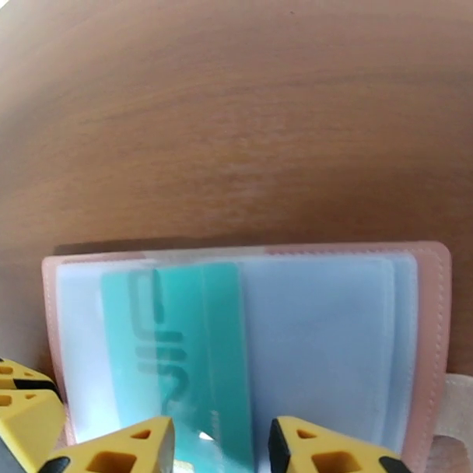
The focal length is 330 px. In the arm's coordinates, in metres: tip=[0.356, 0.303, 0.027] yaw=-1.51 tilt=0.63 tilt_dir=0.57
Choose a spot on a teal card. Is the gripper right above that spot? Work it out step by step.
Teal card: at (177, 342)
Spot straight below the gripper: (249, 412)
Offset right in the picture ~ -0.025 m
Offset up in the picture ~ 0.023 m
Picture right, in the arm's axes = (cos(yaw), sin(yaw)) = (cos(-1.51), sin(-1.51)) = (0.061, -0.998)
Picture up, in the arm's axes = (-sin(yaw), cos(yaw)) = (0.998, 0.061)
Move = offset right * picture right + offset up * picture up = -0.025 * (0.061, -0.998) + 0.023 * (0.998, 0.061) = (0.021, 0.026) m
Goal = tip + move = (0.356, 0.303) + (0.021, 0.026) = (0.377, 0.329) m
Distance to move = sqrt(0.021**2 + 0.026**2) = 0.033 m
Lined up (within 0.02 m)? 0.033 >= 0.02, so no
